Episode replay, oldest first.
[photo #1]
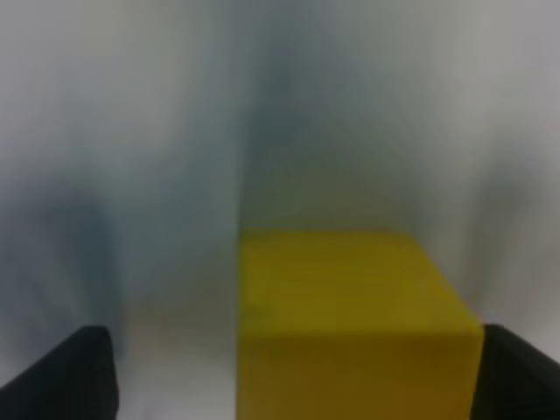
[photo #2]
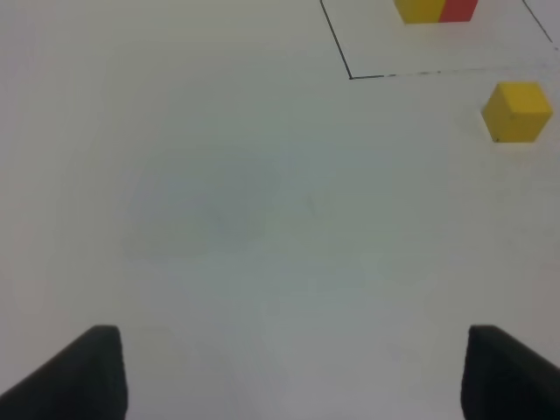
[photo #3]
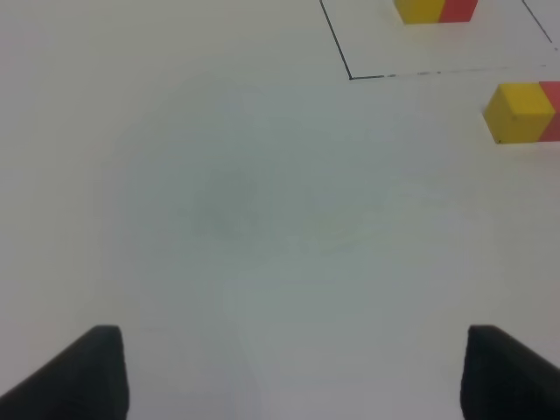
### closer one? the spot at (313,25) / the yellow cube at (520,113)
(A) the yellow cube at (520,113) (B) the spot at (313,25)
A

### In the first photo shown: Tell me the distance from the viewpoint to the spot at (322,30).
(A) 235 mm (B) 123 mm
B

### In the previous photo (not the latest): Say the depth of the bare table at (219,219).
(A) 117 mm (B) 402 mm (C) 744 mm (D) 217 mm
B

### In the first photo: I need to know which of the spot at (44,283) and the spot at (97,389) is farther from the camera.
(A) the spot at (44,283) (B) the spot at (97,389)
A

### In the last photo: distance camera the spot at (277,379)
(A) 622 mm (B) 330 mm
B

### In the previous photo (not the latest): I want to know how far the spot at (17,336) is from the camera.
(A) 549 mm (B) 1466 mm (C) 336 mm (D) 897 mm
C

